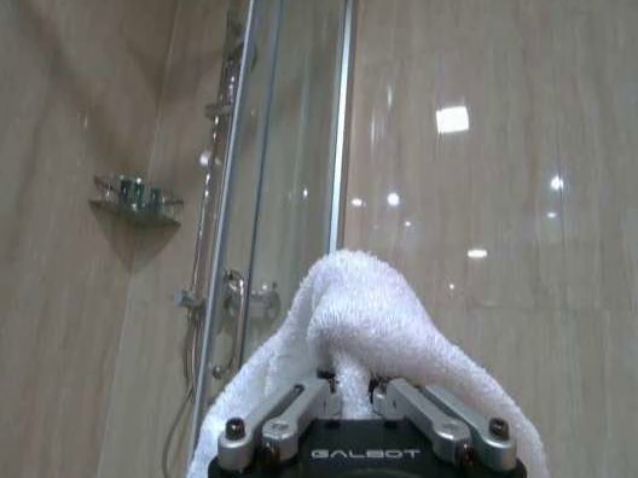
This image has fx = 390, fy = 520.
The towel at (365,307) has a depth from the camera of 7.2 inches.
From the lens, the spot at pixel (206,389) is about 29.6 inches away.
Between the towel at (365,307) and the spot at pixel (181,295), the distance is 47.4 inches.
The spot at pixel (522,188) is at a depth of 39.4 inches.
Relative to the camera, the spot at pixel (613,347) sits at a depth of 33.4 inches.
